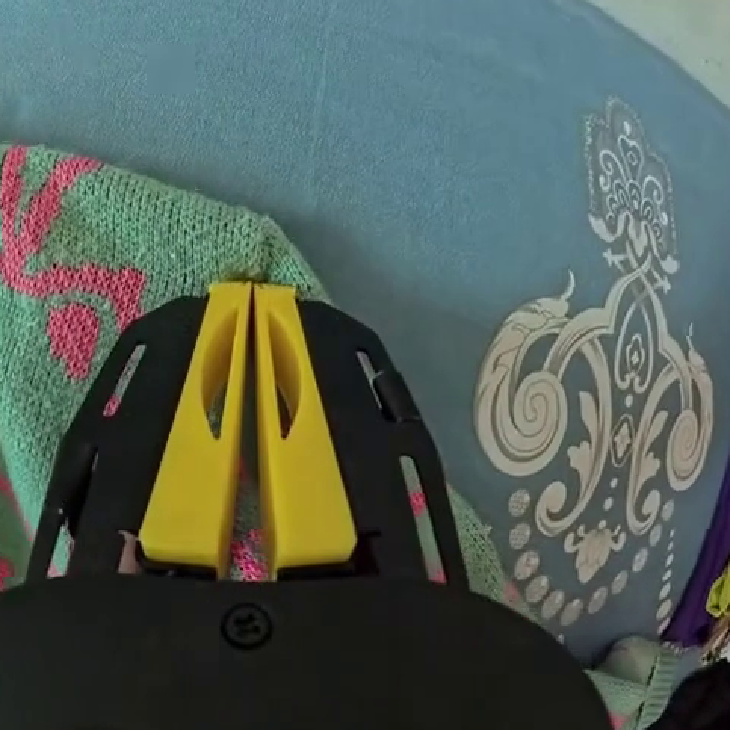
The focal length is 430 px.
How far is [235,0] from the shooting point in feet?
0.557

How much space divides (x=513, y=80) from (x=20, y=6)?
30.7 cm

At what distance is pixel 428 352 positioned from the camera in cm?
20.7

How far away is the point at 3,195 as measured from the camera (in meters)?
0.117

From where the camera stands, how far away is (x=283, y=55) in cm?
17.9

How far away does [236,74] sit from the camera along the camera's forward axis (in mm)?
173

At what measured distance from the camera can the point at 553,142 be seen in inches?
9.00

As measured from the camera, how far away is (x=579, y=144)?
236mm

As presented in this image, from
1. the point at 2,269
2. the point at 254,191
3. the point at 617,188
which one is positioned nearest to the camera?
the point at 2,269

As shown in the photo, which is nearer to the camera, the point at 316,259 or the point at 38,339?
the point at 38,339

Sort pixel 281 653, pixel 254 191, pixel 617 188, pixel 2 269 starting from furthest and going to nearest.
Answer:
pixel 617 188 → pixel 254 191 → pixel 2 269 → pixel 281 653

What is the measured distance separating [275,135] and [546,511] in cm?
24.6

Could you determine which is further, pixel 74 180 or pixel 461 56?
pixel 461 56

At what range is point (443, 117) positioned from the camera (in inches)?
8.09

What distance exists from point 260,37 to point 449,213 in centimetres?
13.6

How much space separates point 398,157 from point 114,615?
21.2 centimetres

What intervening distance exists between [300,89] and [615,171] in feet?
0.693

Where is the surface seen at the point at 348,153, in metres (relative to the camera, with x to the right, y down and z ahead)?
(-0.004, -0.102, 0.191)

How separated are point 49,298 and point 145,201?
0.053 metres

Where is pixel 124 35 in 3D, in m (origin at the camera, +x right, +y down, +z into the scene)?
(-0.118, -0.174, 0.154)

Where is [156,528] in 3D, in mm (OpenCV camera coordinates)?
(-31, 27, 60)

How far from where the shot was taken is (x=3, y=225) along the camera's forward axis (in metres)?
0.119
